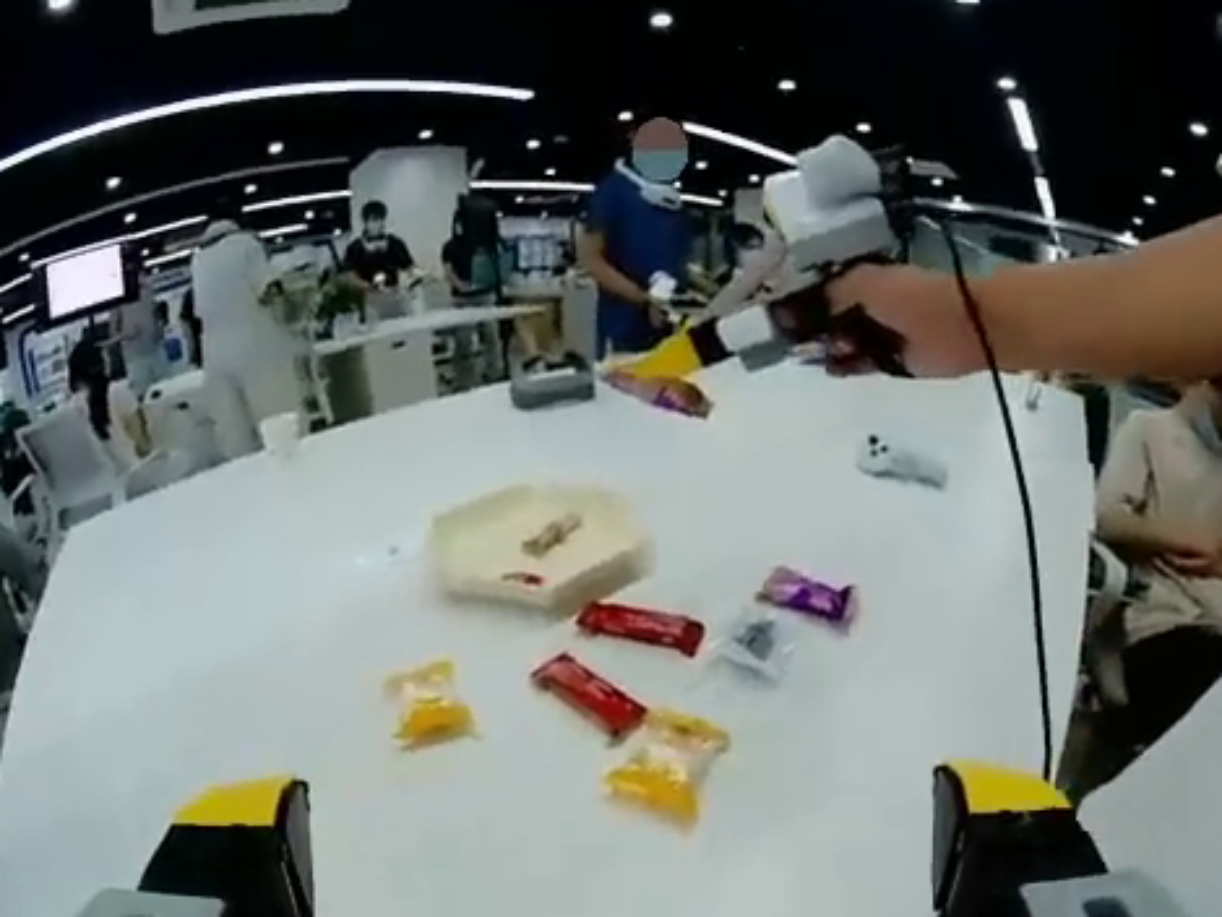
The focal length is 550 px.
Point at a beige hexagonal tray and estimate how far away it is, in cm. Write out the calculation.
Position in the image: (478, 540)
Edges: (431, 549), (650, 549)
Apparent size = 650 - 431 = 219 px
Real size ~ 20.7 cm
Depth = focal length * real size / apparent size = 550 * 20.7 / 219 = 52.0 cm
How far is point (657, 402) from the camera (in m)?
0.360
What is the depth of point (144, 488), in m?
1.573
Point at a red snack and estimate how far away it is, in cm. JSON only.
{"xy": [592, 696], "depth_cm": 34.2}
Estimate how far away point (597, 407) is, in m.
1.006
